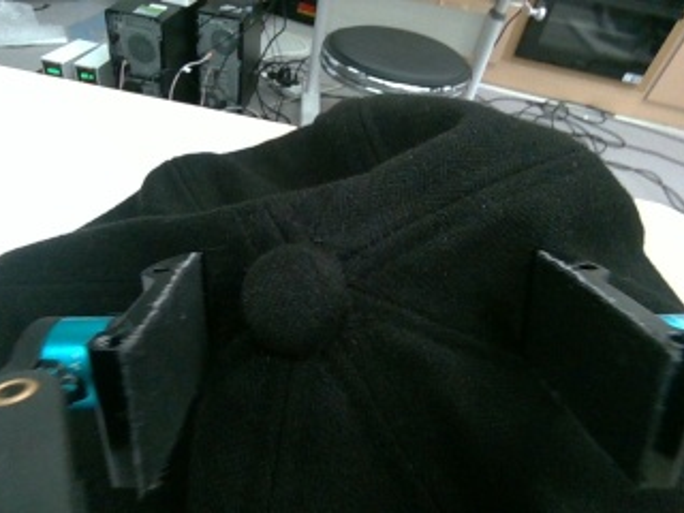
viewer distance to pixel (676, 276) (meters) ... 0.3
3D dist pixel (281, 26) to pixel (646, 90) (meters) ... 1.7
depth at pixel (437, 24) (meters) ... 1.6
